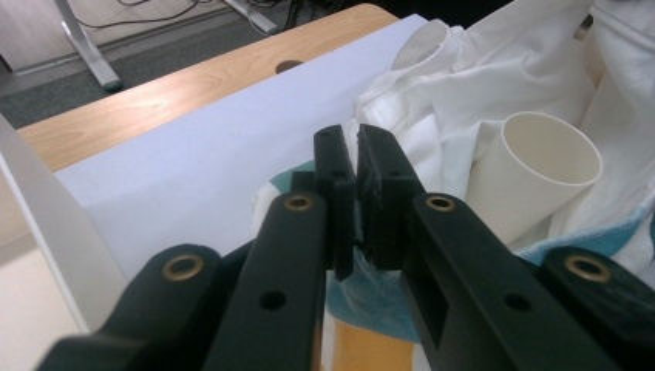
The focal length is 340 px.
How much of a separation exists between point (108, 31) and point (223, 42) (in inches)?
19.47

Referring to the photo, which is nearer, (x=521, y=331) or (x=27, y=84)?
(x=521, y=331)

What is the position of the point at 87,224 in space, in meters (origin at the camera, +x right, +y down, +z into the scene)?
(-0.176, 0.029, 0.243)

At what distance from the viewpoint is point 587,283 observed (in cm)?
6.0

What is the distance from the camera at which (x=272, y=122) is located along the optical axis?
36.4 centimetres

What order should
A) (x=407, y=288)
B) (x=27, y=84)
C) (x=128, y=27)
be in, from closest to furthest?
(x=407, y=288), (x=27, y=84), (x=128, y=27)

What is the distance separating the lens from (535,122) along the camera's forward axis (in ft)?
0.759

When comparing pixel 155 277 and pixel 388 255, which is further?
pixel 388 255

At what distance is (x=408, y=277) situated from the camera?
0.087 m

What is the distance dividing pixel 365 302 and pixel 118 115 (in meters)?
0.383

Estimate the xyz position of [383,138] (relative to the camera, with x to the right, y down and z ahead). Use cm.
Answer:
(1.8, -1.5, 10.8)

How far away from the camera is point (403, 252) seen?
90mm

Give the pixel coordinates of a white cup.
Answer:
(541,166)

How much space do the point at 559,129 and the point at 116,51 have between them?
165.5cm

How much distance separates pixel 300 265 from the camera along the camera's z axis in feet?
0.203

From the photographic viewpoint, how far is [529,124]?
0.232 m

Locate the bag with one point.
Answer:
(478,70)

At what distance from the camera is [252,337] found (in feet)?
0.157

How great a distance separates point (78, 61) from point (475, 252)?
172.0 cm
